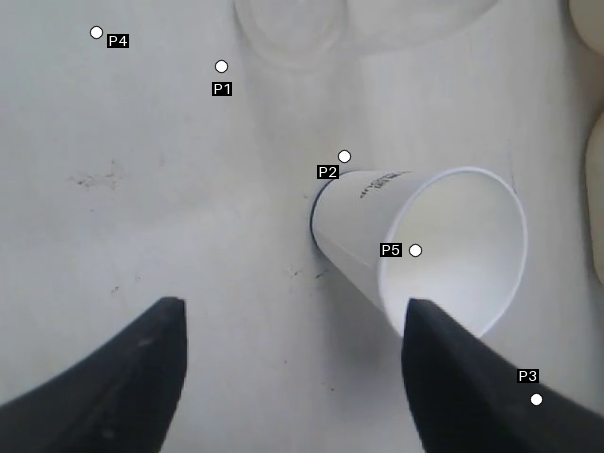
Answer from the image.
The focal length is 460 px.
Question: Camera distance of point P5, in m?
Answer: approx. 0.255 meters

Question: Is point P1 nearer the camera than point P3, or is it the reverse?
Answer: point P3

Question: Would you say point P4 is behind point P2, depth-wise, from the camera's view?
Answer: no

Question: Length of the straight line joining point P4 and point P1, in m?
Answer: approx. 0.053 meters

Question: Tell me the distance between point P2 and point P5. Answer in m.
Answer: approx. 0.065 meters

